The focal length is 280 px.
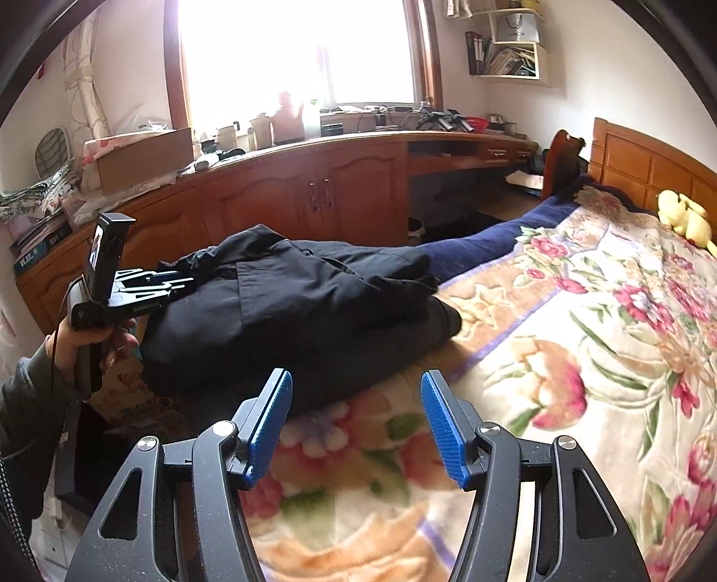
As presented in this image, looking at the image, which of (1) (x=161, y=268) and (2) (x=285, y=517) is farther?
(1) (x=161, y=268)

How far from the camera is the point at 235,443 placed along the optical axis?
7.0cm

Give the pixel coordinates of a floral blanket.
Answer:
(583,358)

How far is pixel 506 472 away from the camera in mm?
54

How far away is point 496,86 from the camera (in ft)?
4.140

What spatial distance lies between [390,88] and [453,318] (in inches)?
60.07

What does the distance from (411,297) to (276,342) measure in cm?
13.2

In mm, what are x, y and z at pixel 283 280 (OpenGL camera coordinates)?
(-72, 16, -277)

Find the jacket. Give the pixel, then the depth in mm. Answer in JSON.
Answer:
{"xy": [314, 309], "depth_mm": 247}

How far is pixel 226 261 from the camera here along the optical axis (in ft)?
1.030

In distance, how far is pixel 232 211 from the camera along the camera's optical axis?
2.401 ft

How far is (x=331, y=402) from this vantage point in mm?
269

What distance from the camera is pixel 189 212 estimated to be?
661 mm

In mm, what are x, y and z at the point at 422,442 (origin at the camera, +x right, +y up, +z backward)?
(63, -136, -232)

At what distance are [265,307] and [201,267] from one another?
0.138 m

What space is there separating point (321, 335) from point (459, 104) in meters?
1.875

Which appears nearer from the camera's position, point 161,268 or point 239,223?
point 161,268

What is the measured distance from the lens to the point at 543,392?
250mm

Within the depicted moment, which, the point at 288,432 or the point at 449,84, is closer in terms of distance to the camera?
the point at 288,432
